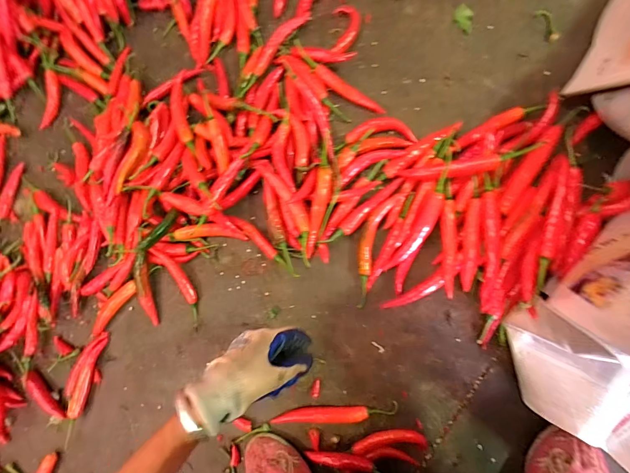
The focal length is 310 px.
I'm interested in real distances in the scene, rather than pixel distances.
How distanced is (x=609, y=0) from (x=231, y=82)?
23.20 inches

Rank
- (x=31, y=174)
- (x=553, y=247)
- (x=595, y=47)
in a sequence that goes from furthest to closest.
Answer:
(x=31, y=174), (x=595, y=47), (x=553, y=247)

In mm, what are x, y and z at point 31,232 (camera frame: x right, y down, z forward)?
(-507, -7, 558)

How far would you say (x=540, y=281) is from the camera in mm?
394

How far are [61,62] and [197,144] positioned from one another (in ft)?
1.181

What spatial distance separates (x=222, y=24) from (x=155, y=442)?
61.4cm

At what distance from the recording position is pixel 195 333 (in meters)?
0.520

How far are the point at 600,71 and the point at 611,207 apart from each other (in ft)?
0.601

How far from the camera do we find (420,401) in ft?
1.522

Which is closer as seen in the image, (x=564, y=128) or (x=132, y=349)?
(x=564, y=128)

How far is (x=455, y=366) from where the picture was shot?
46.1 cm

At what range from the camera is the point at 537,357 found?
0.416 metres

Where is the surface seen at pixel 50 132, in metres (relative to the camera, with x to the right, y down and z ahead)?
(-0.500, -0.196, 0.592)

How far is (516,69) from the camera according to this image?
47.8 centimetres

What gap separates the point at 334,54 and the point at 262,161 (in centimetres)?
20.9

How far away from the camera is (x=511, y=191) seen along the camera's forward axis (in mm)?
433

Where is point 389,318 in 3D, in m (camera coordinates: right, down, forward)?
(0.114, 0.124, 0.475)

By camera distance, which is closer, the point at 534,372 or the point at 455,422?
the point at 534,372

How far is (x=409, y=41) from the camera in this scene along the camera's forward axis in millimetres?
513

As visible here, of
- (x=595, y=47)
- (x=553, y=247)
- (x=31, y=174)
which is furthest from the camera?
(x=31, y=174)

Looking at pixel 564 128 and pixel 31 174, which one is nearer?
pixel 564 128

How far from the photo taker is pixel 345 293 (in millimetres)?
488

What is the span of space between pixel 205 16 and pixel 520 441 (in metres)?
0.829
